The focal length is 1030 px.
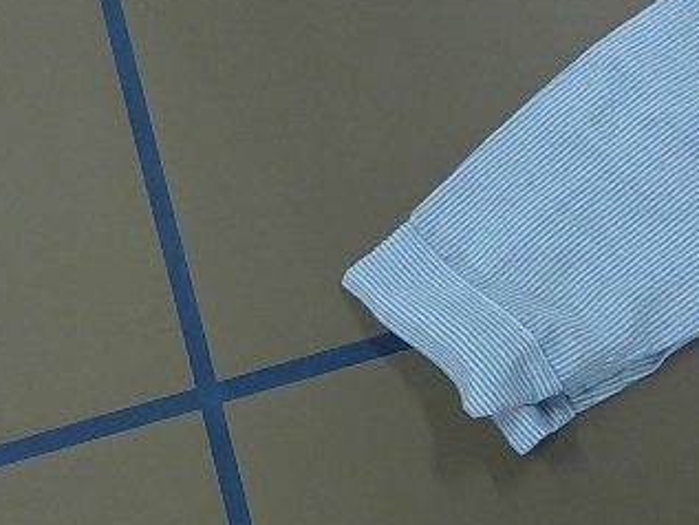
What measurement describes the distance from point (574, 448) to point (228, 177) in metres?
0.202

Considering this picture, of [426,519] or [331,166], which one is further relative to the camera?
[331,166]

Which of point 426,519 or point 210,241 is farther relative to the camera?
point 210,241

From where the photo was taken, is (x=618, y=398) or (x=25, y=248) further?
(x=25, y=248)

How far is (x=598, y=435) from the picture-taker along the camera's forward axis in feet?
1.487

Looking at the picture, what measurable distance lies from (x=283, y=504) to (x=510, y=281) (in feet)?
0.469

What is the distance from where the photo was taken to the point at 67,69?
508 millimetres

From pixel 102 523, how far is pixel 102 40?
0.772 feet

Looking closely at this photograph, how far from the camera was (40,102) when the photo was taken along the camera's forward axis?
0.506 metres

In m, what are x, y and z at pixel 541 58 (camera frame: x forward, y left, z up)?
(0.493, -0.091, 0.097)

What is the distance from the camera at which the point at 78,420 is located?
470 millimetres

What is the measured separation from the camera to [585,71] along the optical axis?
48.8 cm

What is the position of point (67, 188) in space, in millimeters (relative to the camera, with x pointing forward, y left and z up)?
(495, 137, 36)

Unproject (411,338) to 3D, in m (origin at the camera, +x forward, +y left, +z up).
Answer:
(0.455, -0.027, -0.034)

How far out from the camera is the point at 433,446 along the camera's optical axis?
457 millimetres

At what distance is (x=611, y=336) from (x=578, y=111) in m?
0.109

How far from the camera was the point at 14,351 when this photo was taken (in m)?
0.479

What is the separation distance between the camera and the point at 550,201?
1.555 ft

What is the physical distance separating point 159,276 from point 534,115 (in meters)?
0.192

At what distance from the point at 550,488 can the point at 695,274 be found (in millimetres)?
115

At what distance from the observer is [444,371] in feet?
1.478
